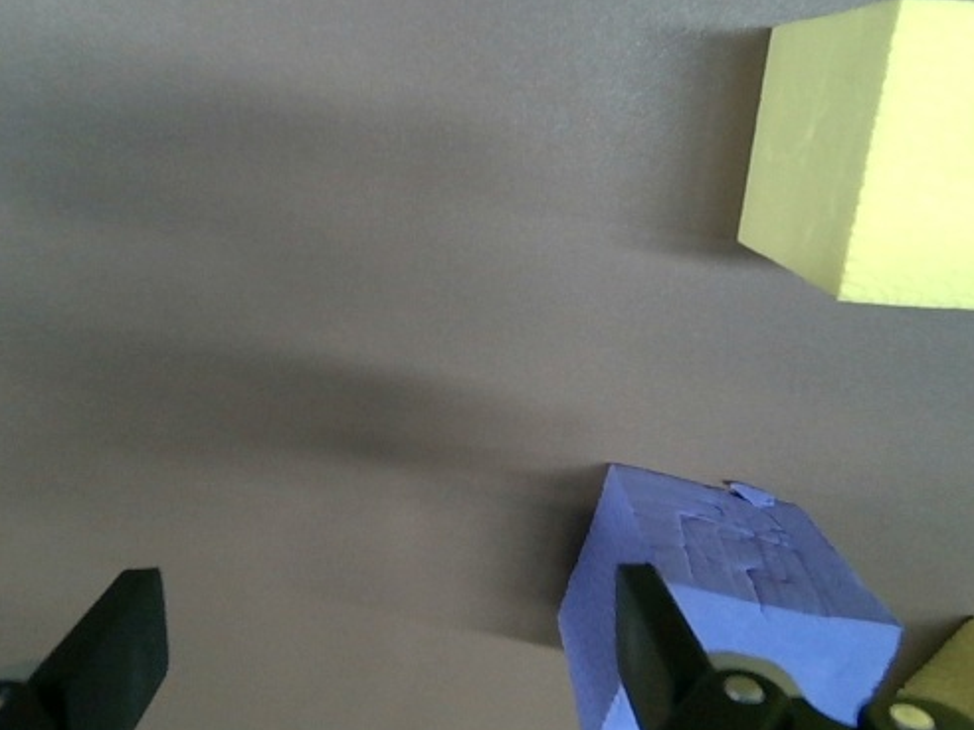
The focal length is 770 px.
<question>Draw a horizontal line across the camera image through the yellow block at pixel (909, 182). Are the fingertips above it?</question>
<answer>No.</answer>
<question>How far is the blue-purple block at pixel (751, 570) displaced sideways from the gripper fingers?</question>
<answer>From here, 0.091 m right.</answer>
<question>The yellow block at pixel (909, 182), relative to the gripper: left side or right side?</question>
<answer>Right, no doubt.</answer>
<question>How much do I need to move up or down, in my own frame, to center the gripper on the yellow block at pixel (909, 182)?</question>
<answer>Should be 0.083 m up.</answer>
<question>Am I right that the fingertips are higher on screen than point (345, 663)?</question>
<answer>Yes.</answer>
